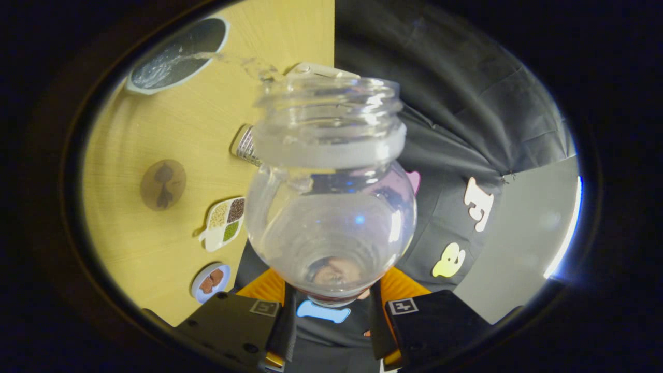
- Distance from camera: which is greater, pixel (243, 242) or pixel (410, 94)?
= pixel (410, 94)
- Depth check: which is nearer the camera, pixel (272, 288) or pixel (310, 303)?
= pixel (272, 288)
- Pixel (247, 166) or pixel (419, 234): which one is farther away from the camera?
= pixel (419, 234)
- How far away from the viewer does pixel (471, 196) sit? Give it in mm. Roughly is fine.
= 801
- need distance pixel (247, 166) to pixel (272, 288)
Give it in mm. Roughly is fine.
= 371
